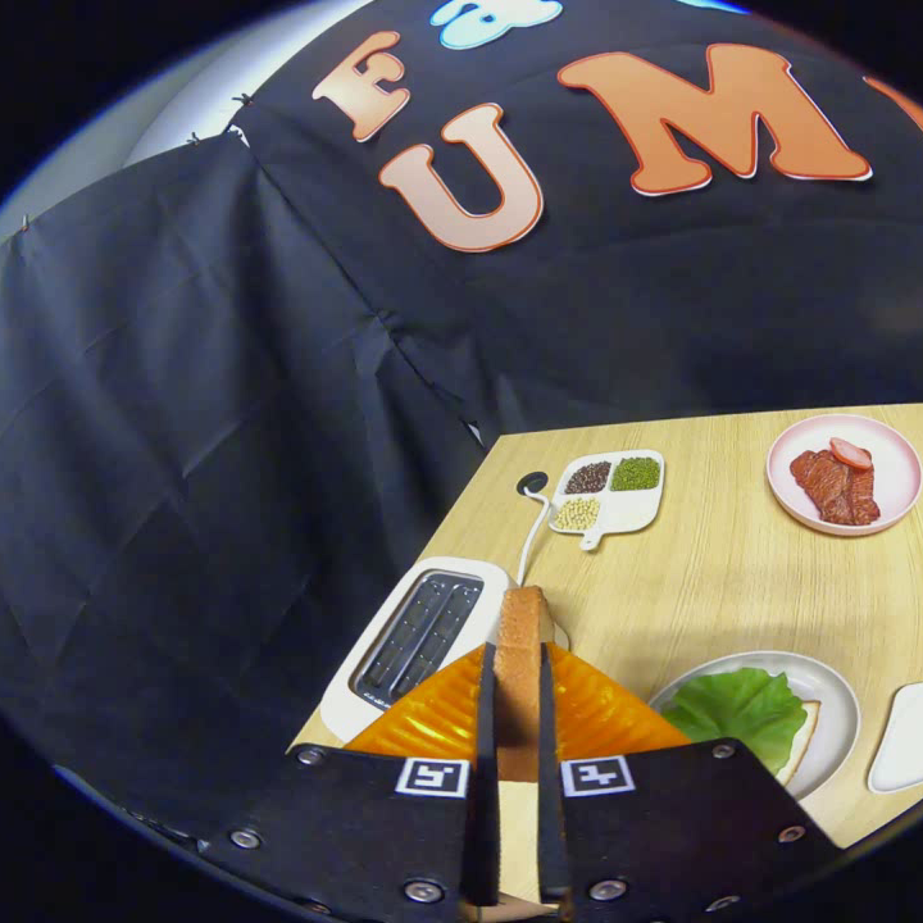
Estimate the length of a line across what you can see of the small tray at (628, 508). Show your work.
Actual size: about 14.9 cm
Edge pixels: (553, 505), (660, 496)
Size in the image = sqrt((660 - 553)^2 + (505 - 496)^2) = 107 px
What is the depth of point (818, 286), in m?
0.425
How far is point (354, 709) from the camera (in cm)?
25.6
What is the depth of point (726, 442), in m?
0.560
